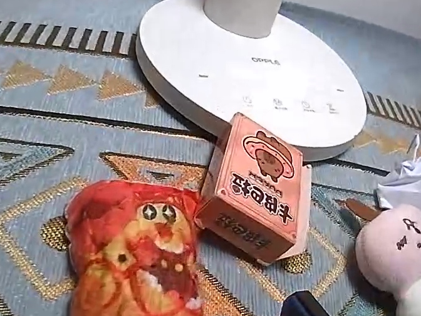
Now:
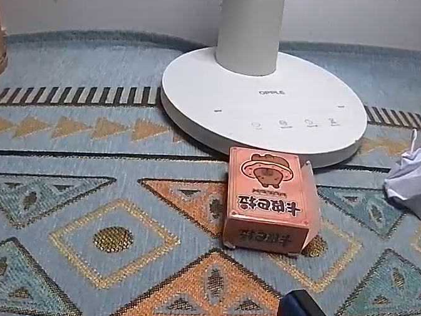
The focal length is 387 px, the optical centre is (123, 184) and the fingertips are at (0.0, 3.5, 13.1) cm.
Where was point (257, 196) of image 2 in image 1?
[253, 182]
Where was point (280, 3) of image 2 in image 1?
out of view
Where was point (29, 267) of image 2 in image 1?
out of view
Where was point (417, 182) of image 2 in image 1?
[414, 198]
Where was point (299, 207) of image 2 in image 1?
[291, 214]
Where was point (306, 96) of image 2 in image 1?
[302, 72]
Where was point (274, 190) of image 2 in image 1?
[271, 182]
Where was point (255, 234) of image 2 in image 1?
[242, 230]
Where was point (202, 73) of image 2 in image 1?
[189, 27]
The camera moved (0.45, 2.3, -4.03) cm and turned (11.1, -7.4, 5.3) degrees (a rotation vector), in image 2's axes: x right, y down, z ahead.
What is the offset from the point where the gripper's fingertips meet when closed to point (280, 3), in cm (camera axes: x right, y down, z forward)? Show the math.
In image 1: out of view, so can't triangulate
Depth by eye ≈ 24.9 cm
Right of the camera ≈ 11.8 cm
Down from the camera ≈ -13.5 cm
Offset = (right, down, depth) - fingertips = (11.8, -13.5, 24.9) - (0.0, 3.5, 13.1) = (11.8, -17.0, 11.8) cm
Between the fingers? no
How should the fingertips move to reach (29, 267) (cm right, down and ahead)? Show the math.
In image 1: out of view, so can't triangulate
Depth by eye ≈ 17.7 cm
Right of the camera ≈ -4.5 cm
Down from the camera ≈ 3.9 cm
Offset = (right, down, depth) - fingertips = (-4.5, 3.9, 17.7) - (0.0, 3.5, 13.1) = (-4.5, 0.4, 4.6) cm
Between the fingers? no
